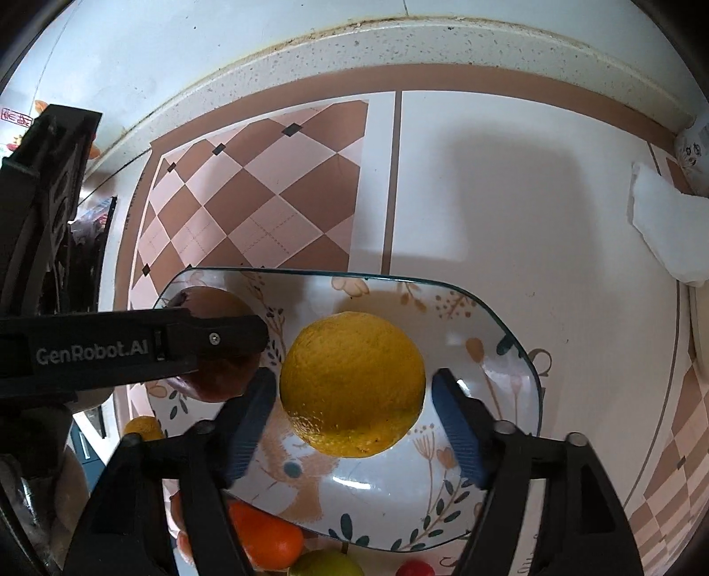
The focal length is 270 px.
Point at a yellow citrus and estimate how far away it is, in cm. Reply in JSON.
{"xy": [353, 376], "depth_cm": 9.0}
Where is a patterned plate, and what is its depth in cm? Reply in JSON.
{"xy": [404, 499], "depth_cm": 13.0}
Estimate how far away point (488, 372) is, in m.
0.116
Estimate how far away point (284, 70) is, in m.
0.169
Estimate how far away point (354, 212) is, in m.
0.161
